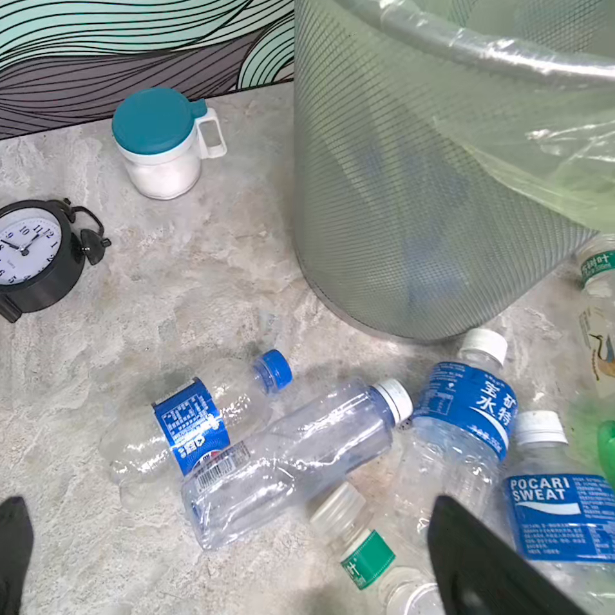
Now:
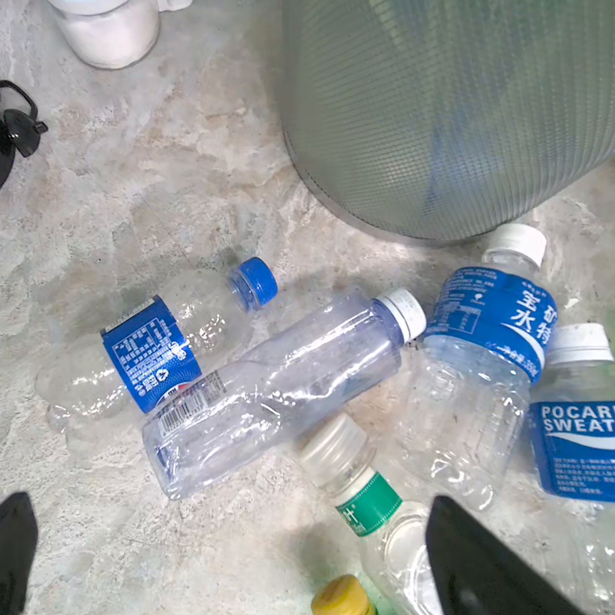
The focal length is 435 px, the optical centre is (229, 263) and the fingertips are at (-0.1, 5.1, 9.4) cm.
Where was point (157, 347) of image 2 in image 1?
[197, 417]
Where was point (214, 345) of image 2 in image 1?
[241, 419]
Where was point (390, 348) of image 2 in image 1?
[383, 425]
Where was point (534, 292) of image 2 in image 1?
[494, 383]
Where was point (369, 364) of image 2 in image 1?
[366, 438]
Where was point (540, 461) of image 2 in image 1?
[514, 529]
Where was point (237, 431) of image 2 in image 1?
[259, 491]
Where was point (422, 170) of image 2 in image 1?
[401, 285]
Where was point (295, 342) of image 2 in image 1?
[306, 418]
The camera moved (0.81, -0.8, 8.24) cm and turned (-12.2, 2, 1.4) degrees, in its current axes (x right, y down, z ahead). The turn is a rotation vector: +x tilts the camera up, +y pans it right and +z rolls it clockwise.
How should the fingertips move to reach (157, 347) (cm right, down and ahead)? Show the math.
In image 1: (197, 417)
Lens distortion: small
Without the rotation = (197, 417) rotated by (12.2, -2, -1.4) degrees = (186, 320)
Shift in x = 186 - 157 = 29 px
Pixels from centre = 186 - 229 = -43 px
Depth = (focal length * move right - pixels from centre * move ahead) / shift = (435 * 0.81 - (-43) * 8.24) / 29 = (352.35 - (-354.32)) / 29 = 706.67 / 29 = 24.4 cm
Right of the camera ≈ -4.0 cm
Down from the camera ≈ 4.3 cm
Offset = (right, down, depth) - fingertips = (-4.0, 4.3, 24.4) - (-0.1, 5.1, 9.4) = (-3.9, -0.8, 15.0) cm
Between the fingers? no
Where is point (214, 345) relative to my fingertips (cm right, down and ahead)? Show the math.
In image 1: (241, 419)
Lens distortion: small, but non-square pixels can throw off triangulation
Depth ≈ 27.4 cm
Right of the camera ≈ -0.9 cm
Down from the camera ≈ 4.8 cm
Offset = (right, down, depth) - fingertips = (-0.9, 4.8, 27.4) - (-0.1, 5.1, 9.4) = (-0.8, -0.3, 18.0) cm
Between the fingers? no
